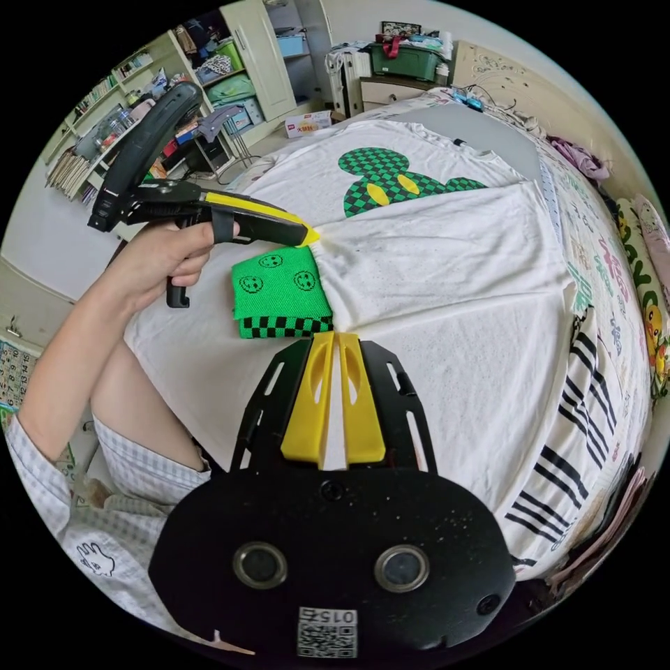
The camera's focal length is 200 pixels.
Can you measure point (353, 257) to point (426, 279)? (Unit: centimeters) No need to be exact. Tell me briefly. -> The segment joining point (353, 257) and point (426, 279) has a length of 10 cm.
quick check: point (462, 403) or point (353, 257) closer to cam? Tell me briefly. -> Between point (462, 403) and point (353, 257), the one more in the foreground is point (462, 403).
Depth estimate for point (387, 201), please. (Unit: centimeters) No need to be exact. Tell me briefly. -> The range from the camera to point (387, 201) is 26 cm.
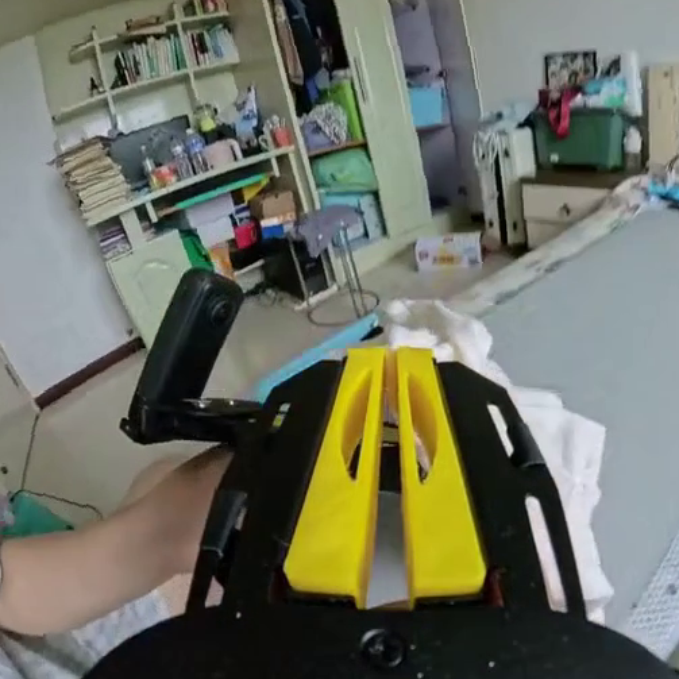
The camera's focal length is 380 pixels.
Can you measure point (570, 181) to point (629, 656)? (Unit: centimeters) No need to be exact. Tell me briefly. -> The segment joining point (570, 181) and point (629, 656) has a length of 235 cm.
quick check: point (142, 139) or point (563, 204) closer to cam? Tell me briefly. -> Between point (142, 139) and point (563, 204), the one more in the foreground is point (563, 204).
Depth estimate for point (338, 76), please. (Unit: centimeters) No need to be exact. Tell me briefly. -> The range from the camera to point (338, 76) is 239 cm.
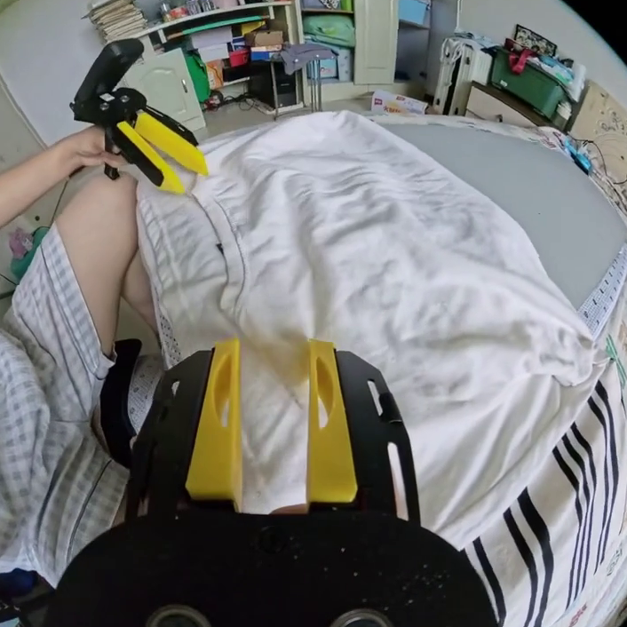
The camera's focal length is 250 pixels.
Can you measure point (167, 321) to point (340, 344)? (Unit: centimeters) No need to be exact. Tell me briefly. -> The segment joining point (167, 321) and point (340, 344) has a length of 17 cm.
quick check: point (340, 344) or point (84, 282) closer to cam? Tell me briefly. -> Between point (340, 344) and point (84, 282), the one more in the foreground is point (340, 344).
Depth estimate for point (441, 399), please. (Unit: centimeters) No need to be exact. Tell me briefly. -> The range from the camera to point (441, 399) is 19 cm.
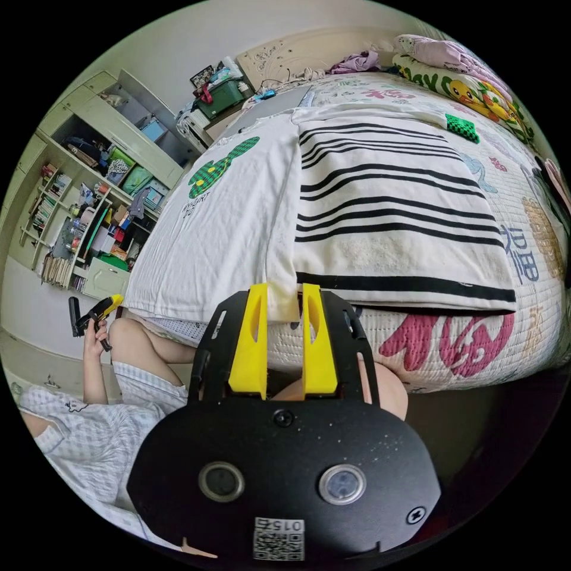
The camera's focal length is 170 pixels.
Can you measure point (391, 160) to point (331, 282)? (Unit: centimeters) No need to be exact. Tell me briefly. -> The segment joining point (391, 160) and point (331, 282) has a length of 22 cm.
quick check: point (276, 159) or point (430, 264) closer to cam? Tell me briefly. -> Between point (276, 159) and point (430, 264), the one more in the foreground is point (430, 264).
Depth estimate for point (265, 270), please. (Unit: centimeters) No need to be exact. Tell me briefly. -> The range from the camera to point (265, 270) is 22 cm.
